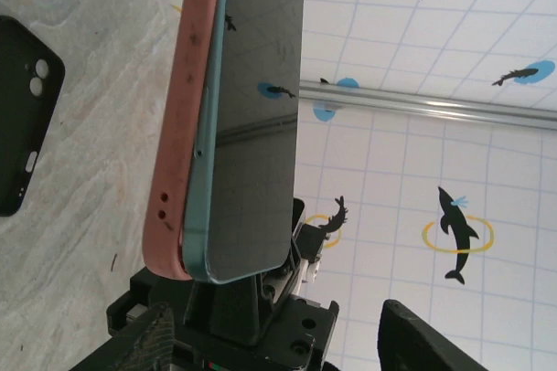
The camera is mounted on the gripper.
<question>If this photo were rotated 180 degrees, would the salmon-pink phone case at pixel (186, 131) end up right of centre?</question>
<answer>yes</answer>
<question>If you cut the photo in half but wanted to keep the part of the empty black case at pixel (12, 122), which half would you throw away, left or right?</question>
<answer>right</answer>
